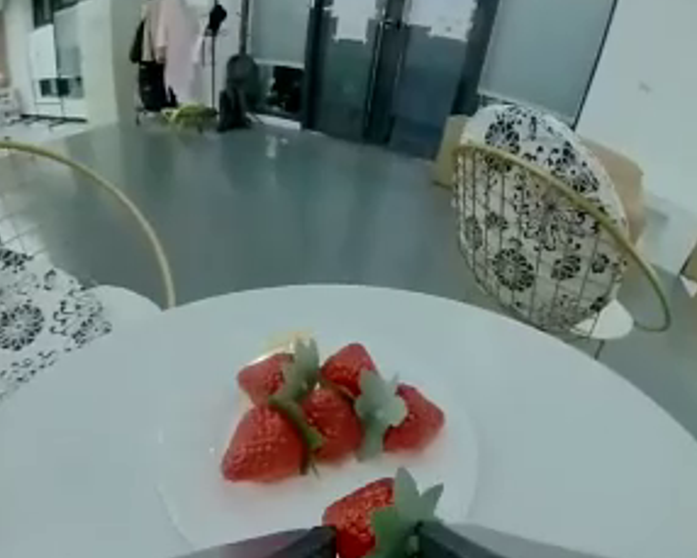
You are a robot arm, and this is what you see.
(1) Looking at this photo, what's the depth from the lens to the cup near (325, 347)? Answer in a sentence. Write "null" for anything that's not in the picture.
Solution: null
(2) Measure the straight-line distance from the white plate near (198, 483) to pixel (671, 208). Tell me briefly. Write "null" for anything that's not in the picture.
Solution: Approximately 340 cm.
